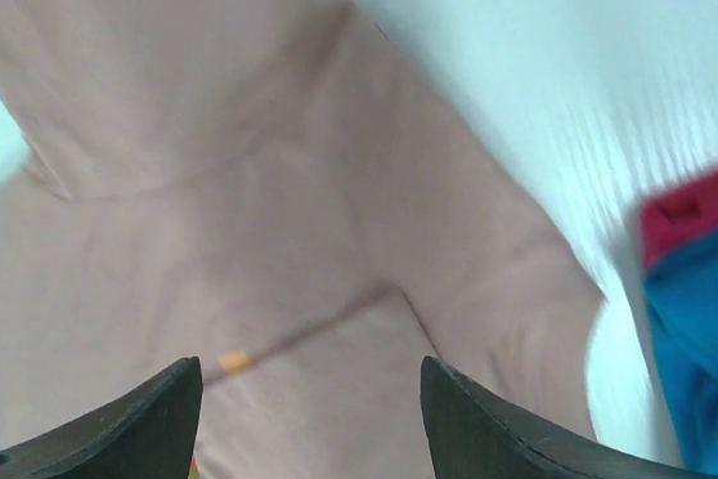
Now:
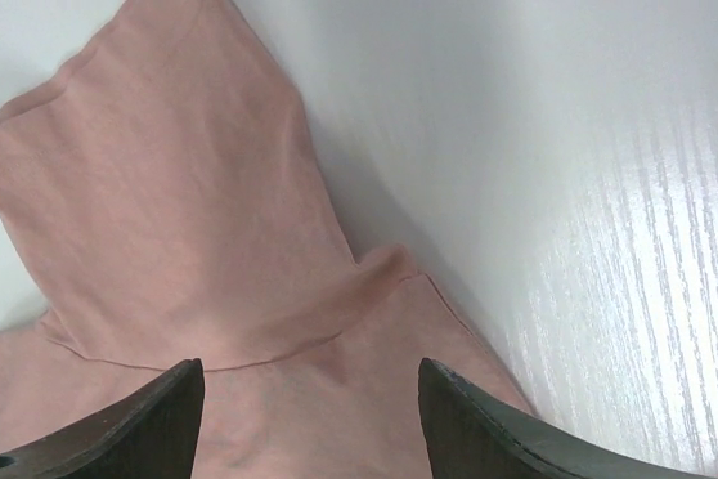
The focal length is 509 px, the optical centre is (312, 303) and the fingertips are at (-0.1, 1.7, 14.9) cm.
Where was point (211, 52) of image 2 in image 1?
out of view
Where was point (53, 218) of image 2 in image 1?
[26, 49]
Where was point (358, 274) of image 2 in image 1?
[310, 36]
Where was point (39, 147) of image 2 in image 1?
out of view
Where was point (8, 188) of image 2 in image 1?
out of view
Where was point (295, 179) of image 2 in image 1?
out of view
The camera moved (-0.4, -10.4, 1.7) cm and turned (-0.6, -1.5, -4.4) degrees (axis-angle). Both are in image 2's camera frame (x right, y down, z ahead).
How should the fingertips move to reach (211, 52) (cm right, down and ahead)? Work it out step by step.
In image 1: out of view, so can't triangulate
Estimated depth ≈ 20.4 cm
Right of the camera = (x − centre x) × depth / focal length = (211 − 312) × 20.4 / 509 = -4.0 cm
Down from the camera = (y − centre y) × depth / focal length = (52 − 303) × 20.4 / 509 = -10.1 cm
From the fingertips = (right, down, depth) − fingertips = (-4.0, -10.1, 20.4) − (-0.1, 1.7, 14.9) = (-3.9, -11.8, 5.5) cm
If I closed now, would that point be between the fingertips? no
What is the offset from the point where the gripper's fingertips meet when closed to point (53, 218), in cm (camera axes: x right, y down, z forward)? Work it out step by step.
In image 1: (26, 49)
Lens distortion: small
Without the rotation = (26, 49) rotated by (0.6, 1.5, 4.4) degrees = (62, 25)
Disparity in y = 25 − 218 = -193 px
Pixels from centre = 25 − 303 = -278 px
Depth = (focal length × move down − pixels from centre × move ahead) / disparity = (509 × (-10.4) − (-278) × 1.7) / (-193) = (-5293.6 − (-472.6)) / (-193) = -4821 / (-193) = 25.0 cm
Right of the camera = (x − centre x) × depth / focal length = (53 − 312) × 25.0 / 509 = -12.7 cm
Down from the camera = (y − centre y) × depth / focal length = (218 − 303) × 25.0 / 509 = -4.2 cm
From the fingertips = (right, down, depth) − fingertips = (-12.7, -4.2, 25.0) − (-0.1, 1.7, 14.9) = (-12.6, -5.9, 10.1) cm
If I closed now, would that point be between the fingertips? no
